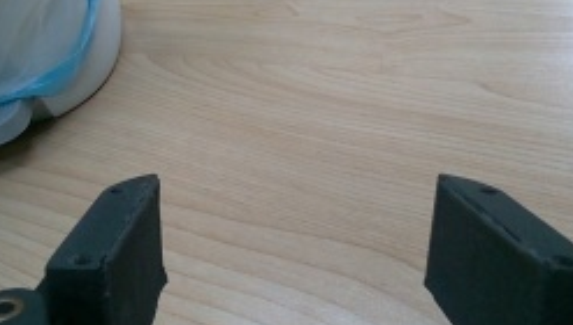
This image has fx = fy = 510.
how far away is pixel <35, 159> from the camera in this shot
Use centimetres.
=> Pixel <35, 159> sits about 27.4 cm away.
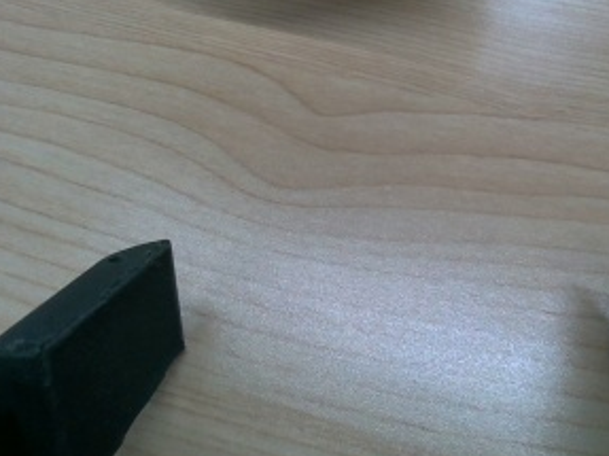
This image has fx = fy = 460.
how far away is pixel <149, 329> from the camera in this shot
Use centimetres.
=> Pixel <149, 329> sits about 7.7 cm away.
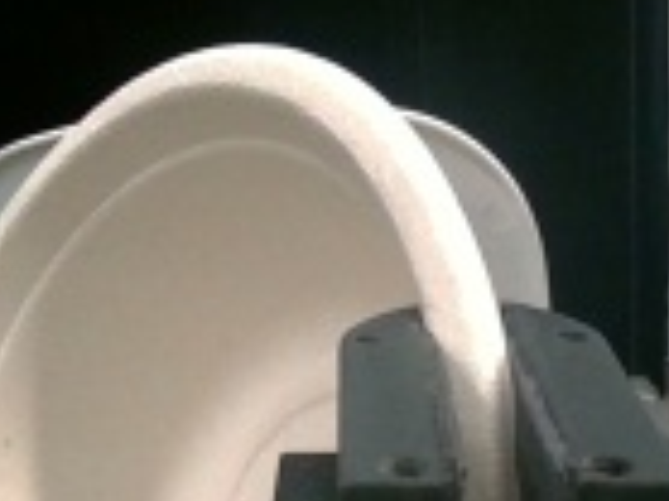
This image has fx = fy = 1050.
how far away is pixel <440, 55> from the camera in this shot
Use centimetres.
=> Pixel <440, 55> sits about 154.7 cm away.
